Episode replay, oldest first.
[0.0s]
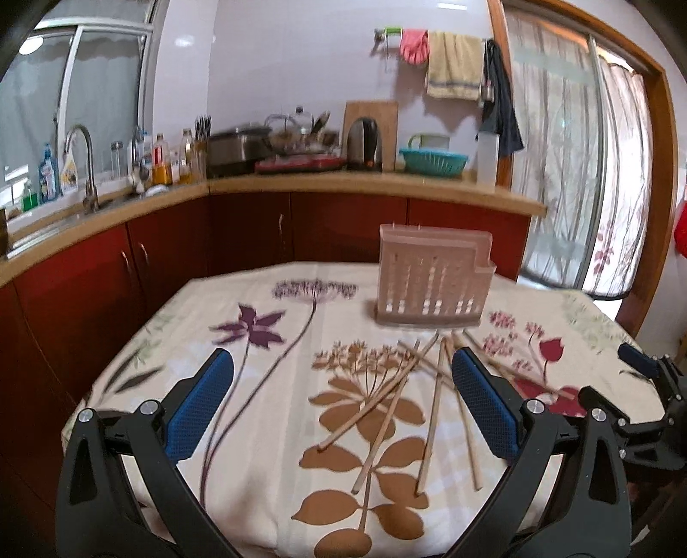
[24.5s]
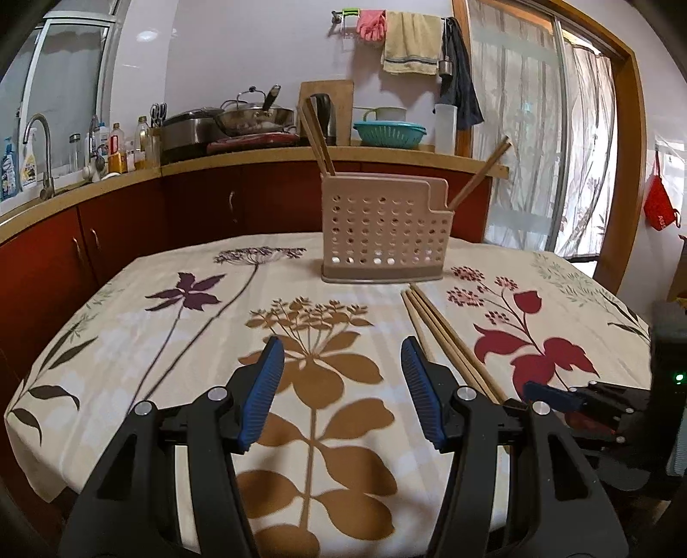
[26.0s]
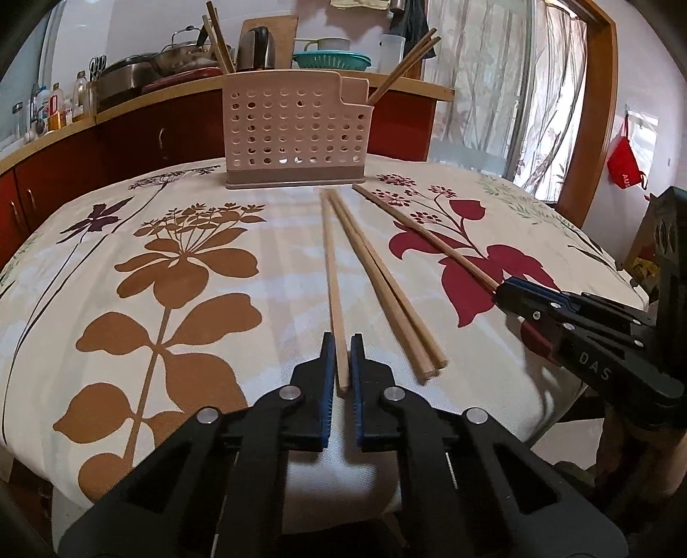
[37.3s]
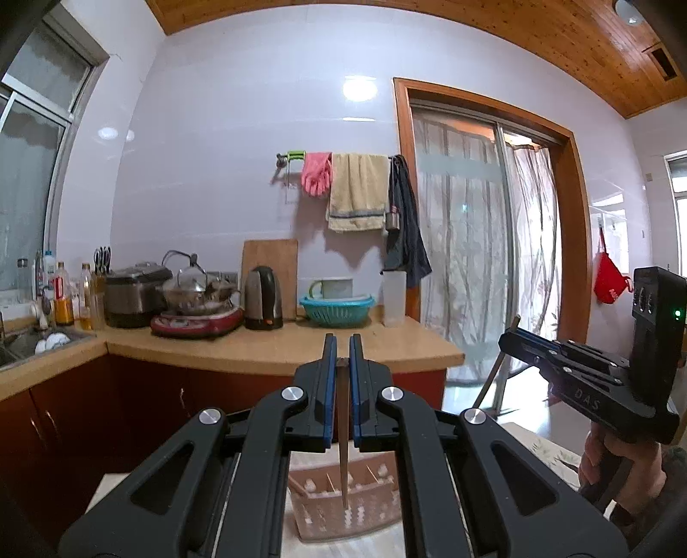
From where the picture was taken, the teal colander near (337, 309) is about 0.926 m away.
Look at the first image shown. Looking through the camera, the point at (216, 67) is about 1.145 m away.
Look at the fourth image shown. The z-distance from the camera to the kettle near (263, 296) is 0.895 m.
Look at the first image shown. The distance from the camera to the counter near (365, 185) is 0.698 m.
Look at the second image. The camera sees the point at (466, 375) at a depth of 0.206 m.
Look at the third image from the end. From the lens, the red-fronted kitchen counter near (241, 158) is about 0.678 m away.
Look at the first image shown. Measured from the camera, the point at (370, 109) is 1.058 m away.
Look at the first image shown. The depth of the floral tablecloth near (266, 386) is 0.294 m.
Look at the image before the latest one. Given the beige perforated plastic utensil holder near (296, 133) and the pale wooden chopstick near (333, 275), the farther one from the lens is the beige perforated plastic utensil holder.
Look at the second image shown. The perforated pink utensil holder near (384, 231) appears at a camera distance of 0.335 m.
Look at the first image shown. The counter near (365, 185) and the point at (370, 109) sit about 0.645 m from each other.
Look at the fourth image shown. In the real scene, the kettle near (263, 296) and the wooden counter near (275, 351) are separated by 0.262 m, point to point.
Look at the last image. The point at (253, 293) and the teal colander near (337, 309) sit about 0.306 m from each other.
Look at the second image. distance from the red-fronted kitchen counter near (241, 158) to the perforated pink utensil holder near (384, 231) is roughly 0.569 m
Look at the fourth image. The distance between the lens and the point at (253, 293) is 0.908 m.
